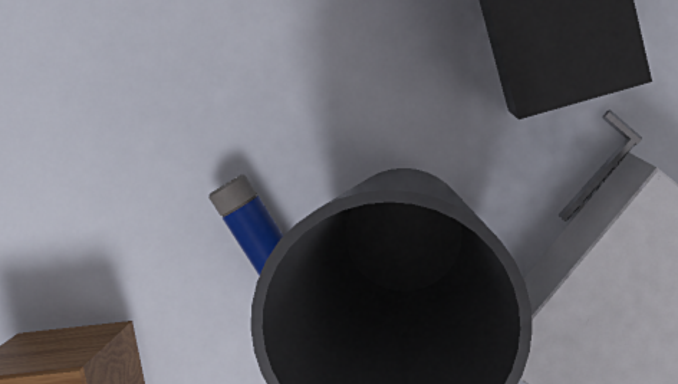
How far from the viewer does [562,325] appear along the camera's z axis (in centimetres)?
25.5

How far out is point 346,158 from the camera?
291 mm

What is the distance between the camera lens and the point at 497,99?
0.919ft

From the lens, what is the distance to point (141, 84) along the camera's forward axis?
0.294m

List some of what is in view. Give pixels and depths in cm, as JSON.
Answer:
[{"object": "hex key", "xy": [606, 167], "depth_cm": 27.6}, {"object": "cup", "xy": [391, 315], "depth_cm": 27.3}, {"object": "block", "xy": [562, 23], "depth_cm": 24.0}]

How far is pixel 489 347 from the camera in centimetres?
21.6

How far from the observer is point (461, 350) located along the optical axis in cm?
23.2

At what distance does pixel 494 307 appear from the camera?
0.222 meters
